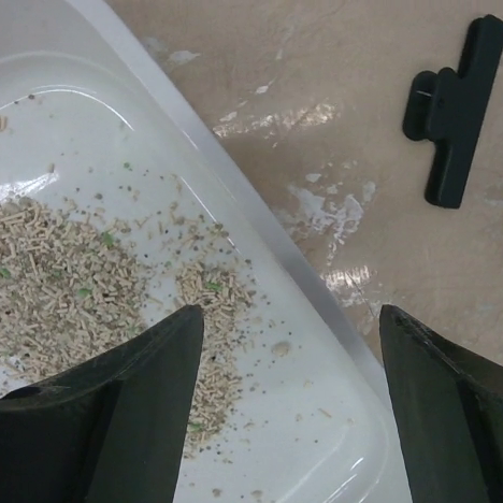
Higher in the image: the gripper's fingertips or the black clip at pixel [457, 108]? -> The black clip at pixel [457, 108]
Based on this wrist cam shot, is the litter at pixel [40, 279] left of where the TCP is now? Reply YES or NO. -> YES
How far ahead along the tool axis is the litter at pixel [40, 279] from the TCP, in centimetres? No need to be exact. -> 5 cm
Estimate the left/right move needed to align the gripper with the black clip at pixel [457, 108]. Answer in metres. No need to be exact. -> Right 0.09 m
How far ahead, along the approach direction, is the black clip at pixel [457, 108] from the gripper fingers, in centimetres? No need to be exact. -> 13 cm
